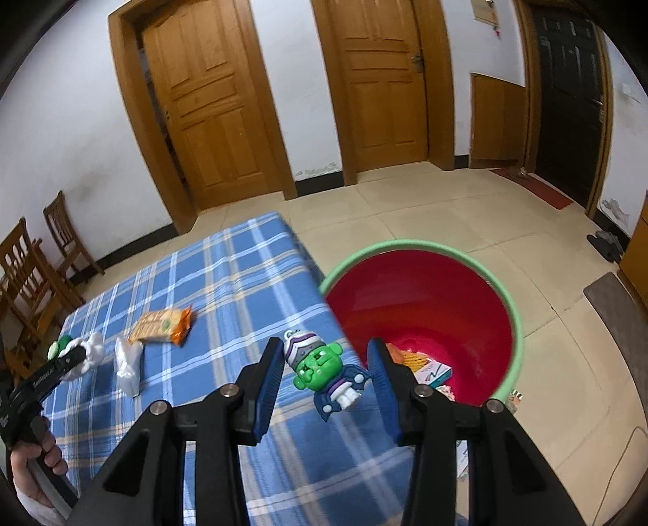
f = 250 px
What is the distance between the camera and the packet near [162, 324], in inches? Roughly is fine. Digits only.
9
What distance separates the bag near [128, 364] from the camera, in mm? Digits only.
191
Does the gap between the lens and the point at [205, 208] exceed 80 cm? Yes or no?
Yes.
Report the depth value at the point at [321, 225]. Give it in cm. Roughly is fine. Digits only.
141
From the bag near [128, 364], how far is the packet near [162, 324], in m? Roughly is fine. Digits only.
0.06
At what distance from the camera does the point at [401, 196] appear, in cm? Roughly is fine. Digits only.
153
